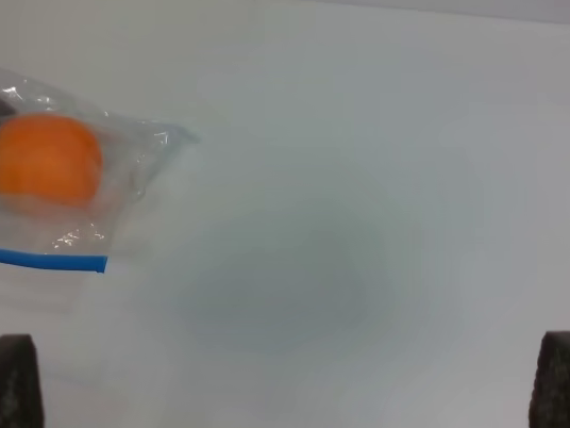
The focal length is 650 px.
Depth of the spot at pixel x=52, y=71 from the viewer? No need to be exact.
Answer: 595 millimetres
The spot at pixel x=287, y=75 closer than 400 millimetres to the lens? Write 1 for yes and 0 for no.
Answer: 0
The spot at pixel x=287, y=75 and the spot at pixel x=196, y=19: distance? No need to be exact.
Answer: 128 millimetres
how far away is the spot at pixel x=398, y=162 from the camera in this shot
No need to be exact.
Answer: 546 millimetres
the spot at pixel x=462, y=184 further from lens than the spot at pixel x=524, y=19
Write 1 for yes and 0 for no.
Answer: 0
